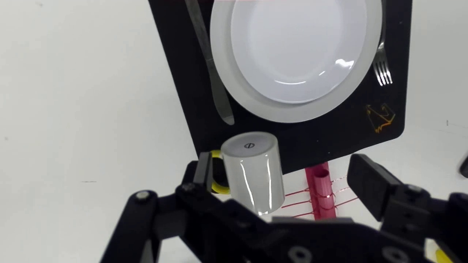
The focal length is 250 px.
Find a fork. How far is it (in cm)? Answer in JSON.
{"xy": [379, 63], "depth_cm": 39.7}
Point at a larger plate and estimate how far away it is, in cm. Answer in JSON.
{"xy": [278, 111], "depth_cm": 36.6}
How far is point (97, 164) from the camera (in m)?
0.366
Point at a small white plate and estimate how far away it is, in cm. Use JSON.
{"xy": [298, 37], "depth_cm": 34.6}
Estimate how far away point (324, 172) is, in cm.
43.9
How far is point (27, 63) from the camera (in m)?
0.304
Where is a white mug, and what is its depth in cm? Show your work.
Location: (249, 150)
Edges: (246, 133), (264, 214)
Span in the image = √((264 − 246)² + (214 − 133)²) = 83 px
Physical span ≈ 12.2 cm
Distance = focal length × physical span ÷ span in the image = 250 × 12.2 ÷ 83 = 36.7 cm
